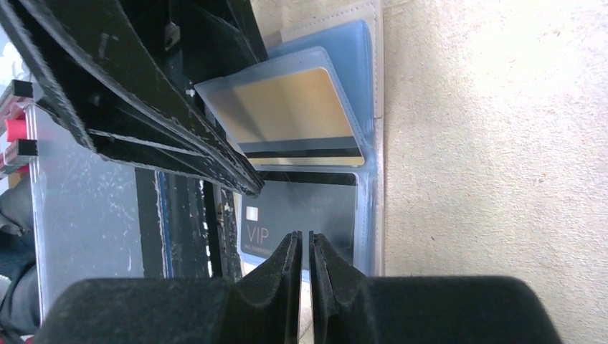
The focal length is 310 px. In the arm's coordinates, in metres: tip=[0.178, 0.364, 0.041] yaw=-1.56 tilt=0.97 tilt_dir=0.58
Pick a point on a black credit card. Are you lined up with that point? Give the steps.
Black credit card: pixel (305, 202)
Going straight down, the gripper lands at: (341, 241)
Error right in the picture ≈ -0.017 m
Error up in the picture ≈ 0.021 m
Picture right, in the arm's axes = (cos(yaw), sin(yaw)) = (cos(-1.56), sin(-1.56)) = (0.011, -1.000)
Picture up, in the arm's axes = (-sin(yaw), cos(yaw)) = (1.000, 0.011)
Move = error right · picture right + error up · picture up = -0.017 · (0.011, -1.000) + 0.021 · (1.000, 0.011) = (0.021, 0.017) m
New position = tip + move = (0.178, 0.364) + (0.021, 0.017) = (0.199, 0.381) m
Length of the move = √(0.021² + 0.017²) = 0.027 m
Lined up (within 0.02 m)? 0.027 ≥ 0.02, so no
